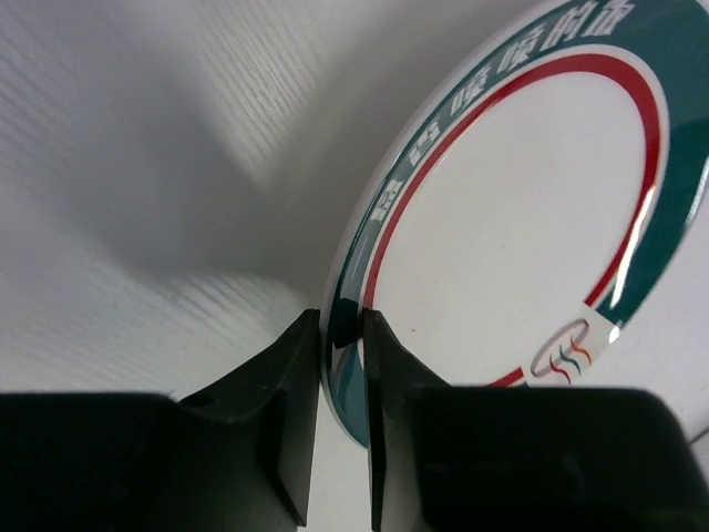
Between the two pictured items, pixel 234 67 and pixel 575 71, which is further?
pixel 575 71

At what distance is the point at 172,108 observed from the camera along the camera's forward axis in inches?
4.39

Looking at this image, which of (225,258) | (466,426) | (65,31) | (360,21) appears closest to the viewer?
(466,426)

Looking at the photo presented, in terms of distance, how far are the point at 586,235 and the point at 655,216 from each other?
0.042 meters

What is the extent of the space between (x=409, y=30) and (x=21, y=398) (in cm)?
12.7

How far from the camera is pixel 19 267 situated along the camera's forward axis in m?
0.117

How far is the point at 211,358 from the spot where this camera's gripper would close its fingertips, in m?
0.051

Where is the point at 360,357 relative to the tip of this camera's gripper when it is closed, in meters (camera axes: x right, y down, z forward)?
(0.007, 0.016, 0.017)

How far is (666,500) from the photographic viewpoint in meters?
0.029

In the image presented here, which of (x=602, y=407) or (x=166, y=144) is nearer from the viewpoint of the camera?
(x=602, y=407)

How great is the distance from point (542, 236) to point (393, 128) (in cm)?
9.3

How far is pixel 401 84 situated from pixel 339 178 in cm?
3.4

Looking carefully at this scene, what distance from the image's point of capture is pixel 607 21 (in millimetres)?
134

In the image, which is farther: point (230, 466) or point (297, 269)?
point (297, 269)

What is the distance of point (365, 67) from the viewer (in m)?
0.125

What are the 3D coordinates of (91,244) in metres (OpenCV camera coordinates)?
(-0.075, -0.008, 0.121)

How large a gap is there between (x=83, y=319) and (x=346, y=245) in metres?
0.084

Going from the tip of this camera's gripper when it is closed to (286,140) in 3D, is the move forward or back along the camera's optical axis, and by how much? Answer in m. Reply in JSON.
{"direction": "back", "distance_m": 0.023}

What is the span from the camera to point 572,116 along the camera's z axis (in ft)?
0.525

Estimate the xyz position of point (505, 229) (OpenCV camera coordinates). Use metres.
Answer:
(0.061, -0.017, 0.178)

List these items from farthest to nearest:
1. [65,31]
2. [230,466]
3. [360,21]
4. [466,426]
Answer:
1. [360,21]
2. [65,31]
3. [230,466]
4. [466,426]

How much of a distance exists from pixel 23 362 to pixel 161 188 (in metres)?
0.070

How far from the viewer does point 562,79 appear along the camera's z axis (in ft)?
0.485

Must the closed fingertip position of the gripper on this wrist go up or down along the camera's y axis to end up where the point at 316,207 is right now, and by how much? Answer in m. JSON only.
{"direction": "up", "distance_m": 0.037}

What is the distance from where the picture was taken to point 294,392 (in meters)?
0.082

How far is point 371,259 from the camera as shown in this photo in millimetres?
149

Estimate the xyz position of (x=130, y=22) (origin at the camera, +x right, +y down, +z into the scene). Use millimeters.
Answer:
(-53, -58, 100)
